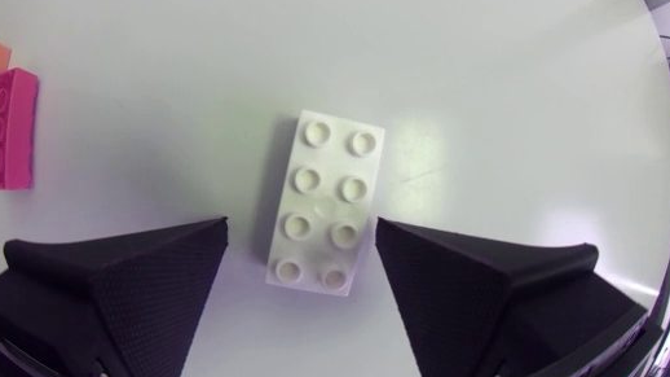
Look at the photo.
Do you know how wide the white brick is? Answer in a sentence.
The real-world width of the white brick is close to 0.033 m.
How much length does the white brick have? Answer in a sentence.
Physically, the white brick is about 0.065 m in length.
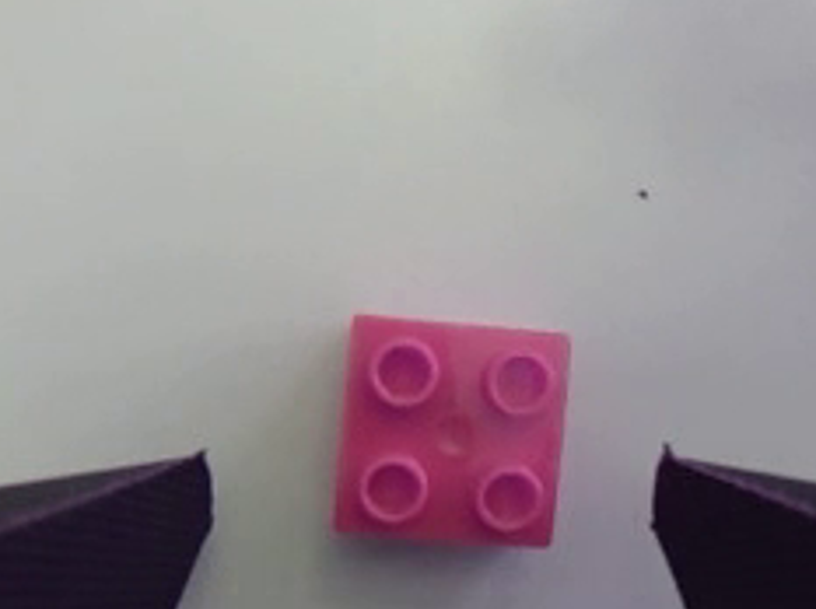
Do you know how wide the small pink brick is? Answer in a sentence.
The real-world width of the small pink brick is close to 0.031 m.
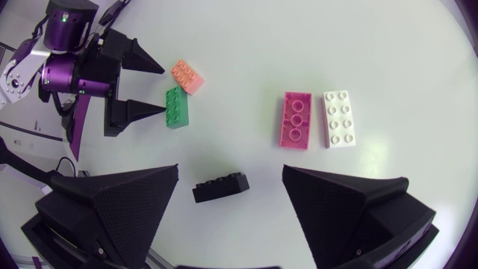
Do you know how wide the black brick at x=221, y=187 is? Answer in a sentence.
The real-world width of the black brick at x=221, y=187 is close to 0.023 m.
